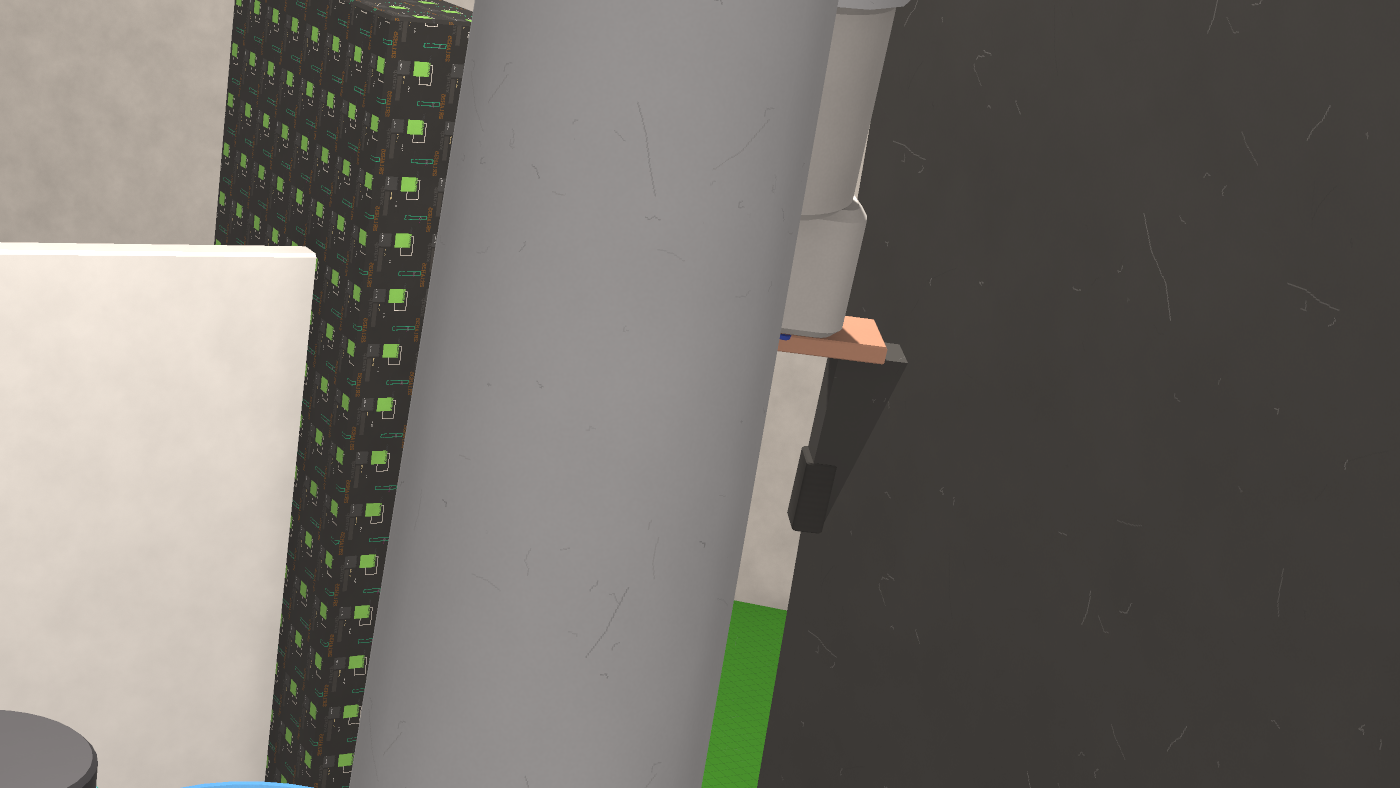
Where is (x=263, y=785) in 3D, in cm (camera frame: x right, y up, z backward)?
(-19.4, -17.4, -93.0)

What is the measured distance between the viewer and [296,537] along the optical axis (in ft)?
7.84

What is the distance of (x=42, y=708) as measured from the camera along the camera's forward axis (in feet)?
7.60

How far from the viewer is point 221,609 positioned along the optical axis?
2.39 meters

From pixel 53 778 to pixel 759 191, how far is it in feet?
1.55

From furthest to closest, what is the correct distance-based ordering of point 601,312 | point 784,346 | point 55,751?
point 55,751, point 784,346, point 601,312

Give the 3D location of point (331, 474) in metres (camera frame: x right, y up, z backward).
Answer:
(-0.405, -0.088, -2.299)

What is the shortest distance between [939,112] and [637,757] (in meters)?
0.63

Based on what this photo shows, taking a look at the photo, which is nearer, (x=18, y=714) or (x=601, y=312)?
(x=601, y=312)

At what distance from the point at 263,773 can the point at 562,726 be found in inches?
86.43

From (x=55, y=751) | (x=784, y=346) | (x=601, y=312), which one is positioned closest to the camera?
(x=601, y=312)

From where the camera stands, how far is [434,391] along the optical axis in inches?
15.68

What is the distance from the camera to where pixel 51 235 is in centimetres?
376.0

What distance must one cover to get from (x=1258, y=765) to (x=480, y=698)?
1.686 feet

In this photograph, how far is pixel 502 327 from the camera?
0.39 meters

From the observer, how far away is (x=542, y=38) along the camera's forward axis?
15.07 inches

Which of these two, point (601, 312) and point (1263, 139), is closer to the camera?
point (601, 312)

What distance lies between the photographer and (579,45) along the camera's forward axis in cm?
37.9

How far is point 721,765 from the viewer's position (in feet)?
10.16

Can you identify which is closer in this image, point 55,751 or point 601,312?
point 601,312

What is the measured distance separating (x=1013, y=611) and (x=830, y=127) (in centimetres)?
39.4

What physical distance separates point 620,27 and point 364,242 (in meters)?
1.86

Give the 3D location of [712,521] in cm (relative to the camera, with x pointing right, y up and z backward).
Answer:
(0.2, -2.4, -39.8)
